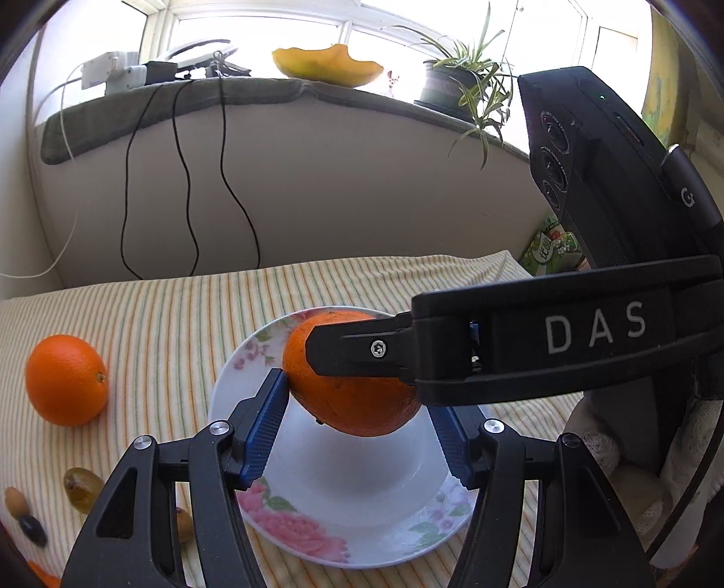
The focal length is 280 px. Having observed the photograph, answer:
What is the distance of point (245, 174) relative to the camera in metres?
0.344

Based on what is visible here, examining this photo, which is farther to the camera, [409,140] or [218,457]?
[409,140]

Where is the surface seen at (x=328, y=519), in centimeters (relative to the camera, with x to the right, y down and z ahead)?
(-1.5, 11.7, 11.5)

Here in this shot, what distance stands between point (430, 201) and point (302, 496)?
0.517 meters

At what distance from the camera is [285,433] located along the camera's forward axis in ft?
0.522

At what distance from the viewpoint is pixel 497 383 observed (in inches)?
1.77

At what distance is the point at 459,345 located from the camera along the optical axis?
49mm

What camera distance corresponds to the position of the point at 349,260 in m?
0.319

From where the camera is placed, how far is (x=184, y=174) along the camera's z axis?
0.967 feet

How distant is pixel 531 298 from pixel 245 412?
89mm

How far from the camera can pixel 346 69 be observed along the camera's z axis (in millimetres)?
294

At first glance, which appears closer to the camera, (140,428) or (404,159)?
(140,428)

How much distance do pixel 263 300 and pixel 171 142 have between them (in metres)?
0.257

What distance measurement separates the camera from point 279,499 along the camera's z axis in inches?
4.54

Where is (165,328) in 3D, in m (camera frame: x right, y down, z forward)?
(-0.162, 0.023, 0.194)

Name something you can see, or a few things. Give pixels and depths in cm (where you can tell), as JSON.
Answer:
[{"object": "yellow bowl", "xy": [328, 65], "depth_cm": 28.2}, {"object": "potted plant", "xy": [457, 86]}, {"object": "plate", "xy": [316, 511], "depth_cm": 11.9}]

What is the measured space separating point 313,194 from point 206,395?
343 mm
